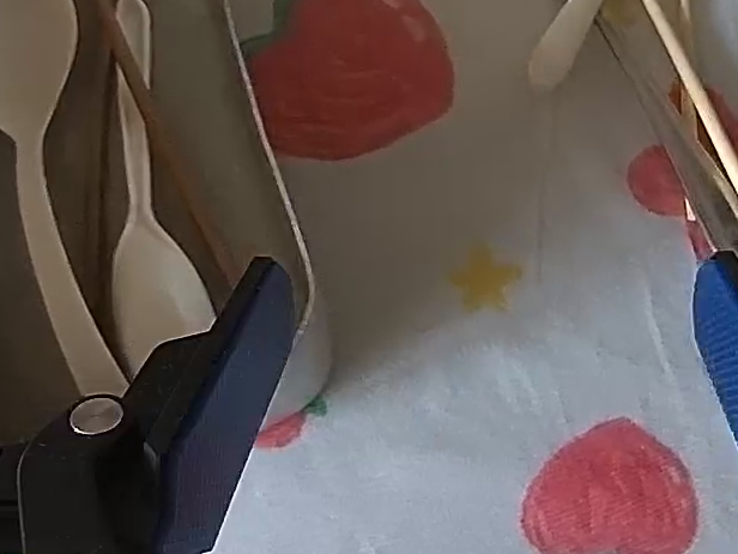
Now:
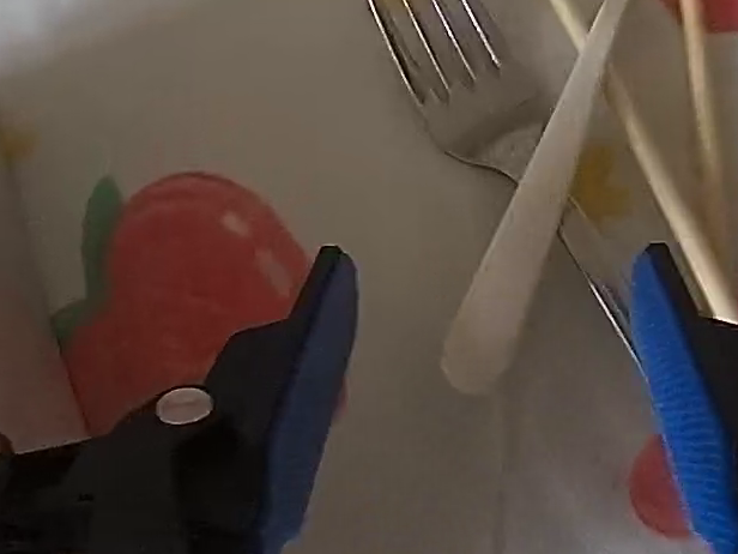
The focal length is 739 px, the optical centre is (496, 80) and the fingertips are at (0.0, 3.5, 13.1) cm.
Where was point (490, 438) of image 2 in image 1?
[542, 130]
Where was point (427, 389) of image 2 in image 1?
[509, 95]
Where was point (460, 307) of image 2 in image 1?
[538, 44]
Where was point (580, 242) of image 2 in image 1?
[609, 31]
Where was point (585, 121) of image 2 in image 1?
out of view
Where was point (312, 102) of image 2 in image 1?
out of view
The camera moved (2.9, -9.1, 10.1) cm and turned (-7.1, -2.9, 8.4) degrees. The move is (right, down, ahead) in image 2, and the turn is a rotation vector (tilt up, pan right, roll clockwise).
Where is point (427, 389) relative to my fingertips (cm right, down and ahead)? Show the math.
Match in image 1: (509, 95)
Lens distortion: large, but it mostly cancels out here
With the camera's turn undone = (509, 95) rotated by (7.1, 2.9, -8.4) degrees = (542, -1)
Shift in y = -1 - 389 = -390 px
Pixels from centre = -1 - 80 = -81 px
Depth = (focal length × move down - pixels from centre × move ahead) / shift = (739 × (-9.1) - (-81) × 10.1) / (-390) = (-6724.9 - (-818.1)) / (-390) = -5906.8 / (-390) = 15.1 cm
Right of the camera ≈ -1.5 cm
Down from the camera ≈ 6.7 cm
From the fingertips = (right, down, depth) - fingertips = (-1.5, 6.7, 15.1) - (0.0, 3.5, 13.1) = (-1.5, 3.2, 2.0) cm
Between the fingers? no
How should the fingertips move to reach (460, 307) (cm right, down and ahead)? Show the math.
Match in image 1: (538, 44)
Lens distortion: small
With the camera's turn undone = (538, 44) rotated by (7.1, 2.9, -8.4) degrees = (564, -58)
Shift in y = -58 - 307 = -365 px
Pixels from centre = -58 - 80 = -138 px
Depth = (focal length × move down - pixels from centre × move ahead) / shift = (739 × (-9.1) - (-138) × 10.1) / (-365) = (-6724.9 - (-1393.8)) / (-365) = -5331.1 / (-365) = 14.6 cm
Right of the camera = (x - centre x) × depth / focal length = (460 - 496) × 14.6 / 739 = -0.7 cm
Down from the camera = (y - centre y) × depth / focal length = (307 - 80) × 14.6 / 739 = 4.5 cm
From the fingertips = (right, down, depth) - fingertips = (-0.7, 4.5, 14.6) - (0.0, 3.5, 13.1) = (-0.7, 1.0, 1.5) cm
Between the fingers? maybe
